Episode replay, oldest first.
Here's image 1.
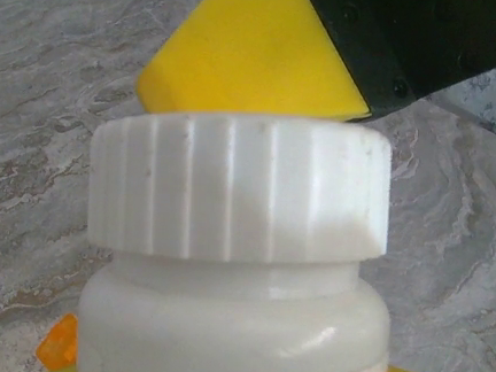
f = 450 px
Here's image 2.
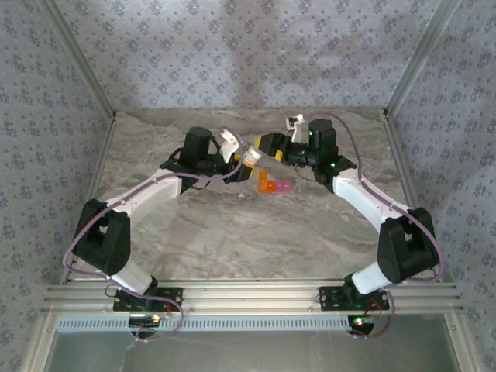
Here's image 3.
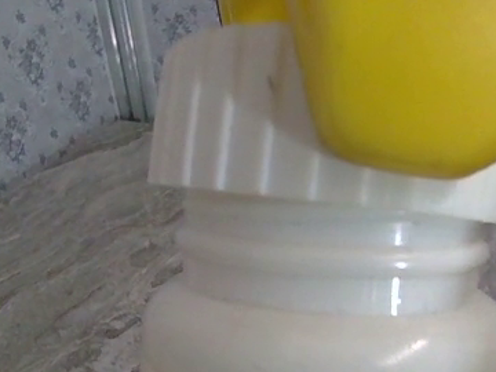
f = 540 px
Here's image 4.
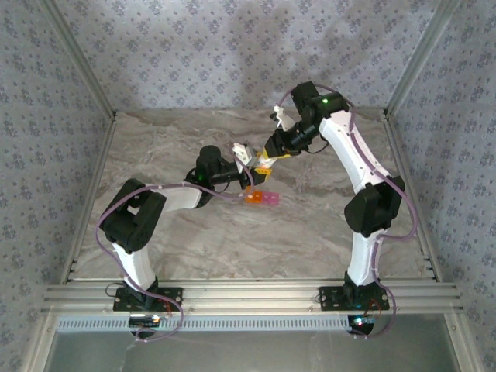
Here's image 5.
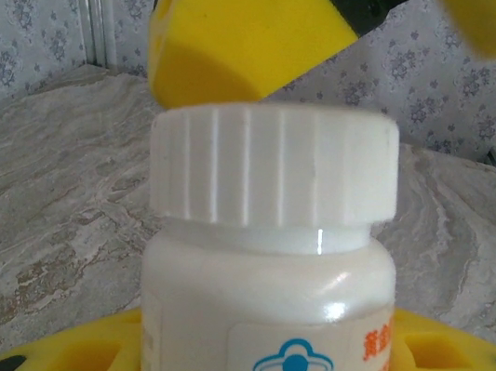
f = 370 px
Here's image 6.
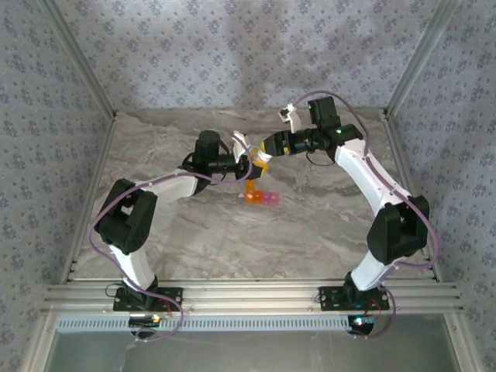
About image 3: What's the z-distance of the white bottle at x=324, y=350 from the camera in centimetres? Roughly 5.0 cm from the viewpoint.
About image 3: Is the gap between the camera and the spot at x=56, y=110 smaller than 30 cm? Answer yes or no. no
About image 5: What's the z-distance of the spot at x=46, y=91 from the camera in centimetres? Roughly 54.6 cm from the viewpoint.
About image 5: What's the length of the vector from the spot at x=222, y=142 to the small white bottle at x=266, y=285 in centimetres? Around 1.8 cm, point to point.
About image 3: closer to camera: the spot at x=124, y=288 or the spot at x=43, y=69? It's the spot at x=124, y=288.
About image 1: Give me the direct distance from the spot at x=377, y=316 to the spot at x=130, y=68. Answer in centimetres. Roughly 45.8 cm in a straight line.
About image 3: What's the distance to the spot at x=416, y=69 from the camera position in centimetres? Somewhere near 4.0 cm.
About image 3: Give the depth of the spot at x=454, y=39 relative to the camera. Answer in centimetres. Estimated at 3.8 cm.
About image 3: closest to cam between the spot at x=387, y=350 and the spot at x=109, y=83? The spot at x=387, y=350 is closer.
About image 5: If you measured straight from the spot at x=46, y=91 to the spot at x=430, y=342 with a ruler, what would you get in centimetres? Just about 61.1 cm.
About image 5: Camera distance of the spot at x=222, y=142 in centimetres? Approximately 4.5 cm.
